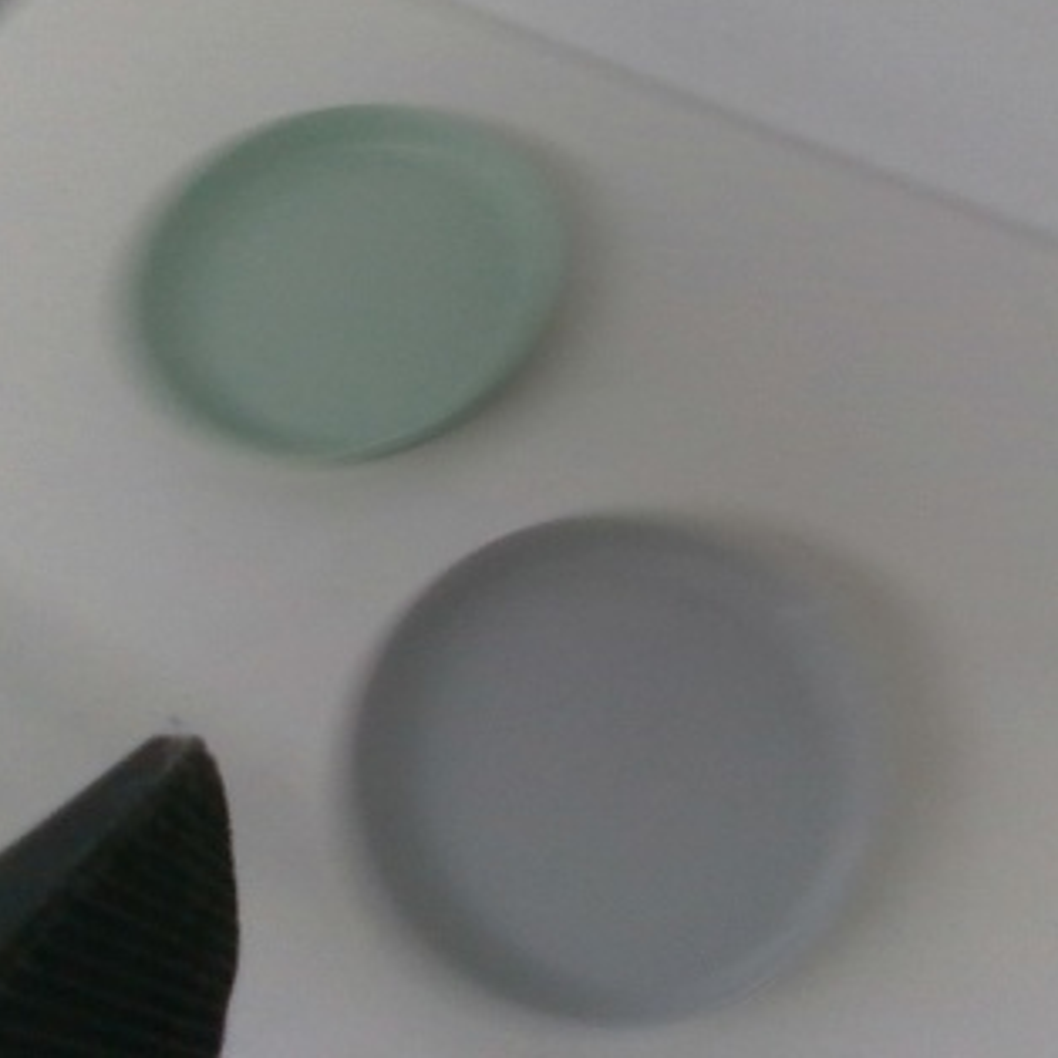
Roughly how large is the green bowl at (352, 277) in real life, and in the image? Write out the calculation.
True size ≈ 19.0 cm
Edge pixels: (136, 283), (564, 283)
Size in pixels = 564 - 136 = 428 px
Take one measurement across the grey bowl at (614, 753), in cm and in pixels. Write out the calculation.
True size ≈ 18.6 cm
Edge pixels: (378, 655), (871, 882)
Size in pixels = √((871 - 378)² + (882 - 655)²) = 543 px
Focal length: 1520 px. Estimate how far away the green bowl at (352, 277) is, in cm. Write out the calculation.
Distance = focal length × true size / size in pixels = 1520 × 19.0 / 428 = 67.5 cm
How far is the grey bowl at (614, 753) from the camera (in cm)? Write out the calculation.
Distance = focal length × true size / size in pixels = 1520 × 18.6 / 543 = 52.1 cm
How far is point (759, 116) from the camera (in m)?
0.667
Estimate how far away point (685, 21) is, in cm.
64.4
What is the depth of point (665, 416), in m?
0.605
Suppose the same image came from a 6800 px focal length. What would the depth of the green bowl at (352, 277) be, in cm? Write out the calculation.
Distance = focal length × true size / size in pixels = 6800 × 19.0 / 428 = 301.9 cm
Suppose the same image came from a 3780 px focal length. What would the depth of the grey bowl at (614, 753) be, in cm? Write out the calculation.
Distance = focal length × true size / size in pixels = 3780 × 18.6 / 543 = 129.5 cm
